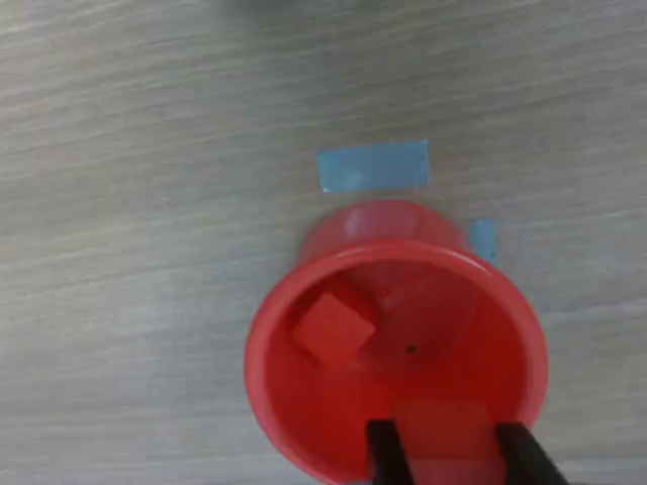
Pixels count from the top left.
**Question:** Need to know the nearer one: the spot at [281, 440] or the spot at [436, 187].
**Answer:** spot at [281, 440]

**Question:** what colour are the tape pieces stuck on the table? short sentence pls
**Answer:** The tape pieces are light blue.

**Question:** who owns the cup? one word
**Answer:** Unknown

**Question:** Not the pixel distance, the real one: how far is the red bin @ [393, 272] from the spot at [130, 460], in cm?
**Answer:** 16.4

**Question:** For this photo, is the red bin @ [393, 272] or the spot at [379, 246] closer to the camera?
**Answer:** spot at [379, 246]

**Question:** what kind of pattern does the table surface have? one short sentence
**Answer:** It has a streaky wood-grain pattern.

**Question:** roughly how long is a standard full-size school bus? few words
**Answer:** About 12 metres

